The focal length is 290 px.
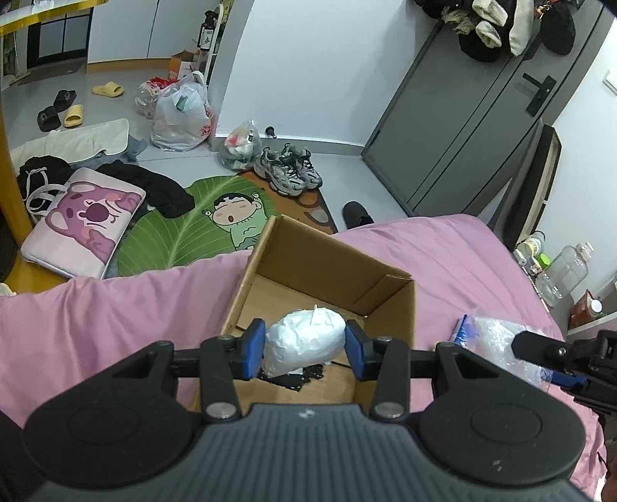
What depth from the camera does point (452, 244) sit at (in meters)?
0.498

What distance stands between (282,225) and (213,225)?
2.335 ft

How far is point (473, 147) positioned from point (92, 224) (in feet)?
4.746

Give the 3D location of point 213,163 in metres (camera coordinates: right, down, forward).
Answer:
(-0.383, -0.389, 1.101)

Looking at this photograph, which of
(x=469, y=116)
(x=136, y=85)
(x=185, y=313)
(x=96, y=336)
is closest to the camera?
(x=96, y=336)

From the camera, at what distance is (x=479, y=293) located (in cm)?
43.6

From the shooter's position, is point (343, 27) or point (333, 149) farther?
point (333, 149)

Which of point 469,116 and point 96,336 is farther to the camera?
point 469,116

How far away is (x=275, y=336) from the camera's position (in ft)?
0.450

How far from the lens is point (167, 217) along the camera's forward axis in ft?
2.785

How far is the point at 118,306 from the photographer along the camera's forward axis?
22.2 centimetres

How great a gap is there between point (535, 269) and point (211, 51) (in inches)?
59.00

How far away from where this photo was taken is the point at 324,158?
1.452m

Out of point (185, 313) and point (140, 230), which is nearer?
point (185, 313)

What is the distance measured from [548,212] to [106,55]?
106.23 inches

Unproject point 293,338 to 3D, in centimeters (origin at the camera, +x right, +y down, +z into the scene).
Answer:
(-0.6, 3.9, 13.4)

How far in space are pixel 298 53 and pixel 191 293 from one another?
1096 millimetres

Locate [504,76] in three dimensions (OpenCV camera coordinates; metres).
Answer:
(0.840, -0.766, 0.812)

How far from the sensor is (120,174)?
78.1 centimetres

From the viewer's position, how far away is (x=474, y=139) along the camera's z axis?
1.033 metres

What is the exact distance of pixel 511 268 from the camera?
0.541 m

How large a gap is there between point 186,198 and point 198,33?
5.060 feet

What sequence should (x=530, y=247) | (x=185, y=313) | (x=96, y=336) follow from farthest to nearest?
(x=530, y=247) > (x=185, y=313) > (x=96, y=336)
